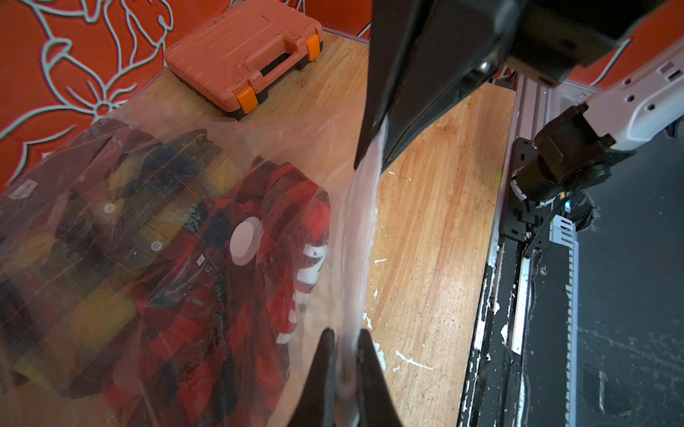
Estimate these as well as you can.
Which is farther from the spot the photo was taken from, the spot at pixel (444,181) or the spot at pixel (581,167)?
the spot at pixel (444,181)
Length of the straight line joining the spot at pixel (441,343) and the spot at pixel (392,249)? Use cm.
13.3 cm
So is the spot at pixel (86,88) further from the camera than 20 cm, would you say? (yes/no)
yes
